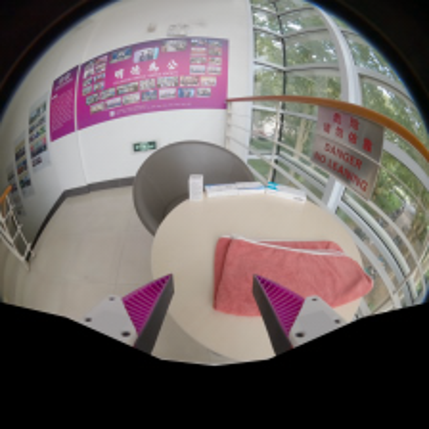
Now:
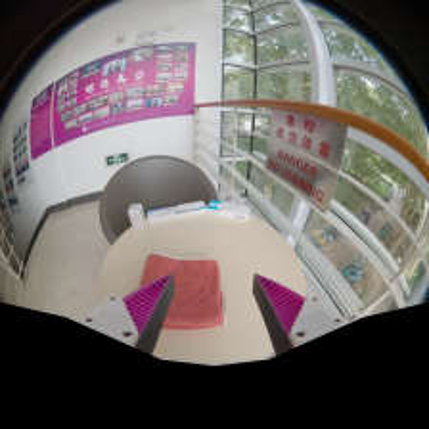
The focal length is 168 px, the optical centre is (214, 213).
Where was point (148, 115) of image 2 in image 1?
[180, 105]
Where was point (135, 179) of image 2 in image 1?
[173, 161]
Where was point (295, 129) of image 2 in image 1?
[342, 125]
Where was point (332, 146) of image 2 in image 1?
[373, 142]
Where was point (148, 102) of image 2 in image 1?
[181, 92]
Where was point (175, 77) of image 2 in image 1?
[208, 71]
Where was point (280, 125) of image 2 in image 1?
[327, 121]
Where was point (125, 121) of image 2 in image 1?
[156, 109]
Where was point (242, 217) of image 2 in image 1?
[300, 199]
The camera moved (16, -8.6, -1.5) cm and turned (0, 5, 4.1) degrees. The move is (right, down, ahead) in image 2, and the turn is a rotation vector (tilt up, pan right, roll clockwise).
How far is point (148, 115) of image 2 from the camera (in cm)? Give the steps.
Same point in image 1: (180, 105)
Lens distortion: too large to triangulate
Depth ≈ 177.6 cm
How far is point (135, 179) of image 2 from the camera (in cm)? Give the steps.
Same point in image 1: (173, 161)
Lens distortion: too large to triangulate
Depth ≈ 106.0 cm
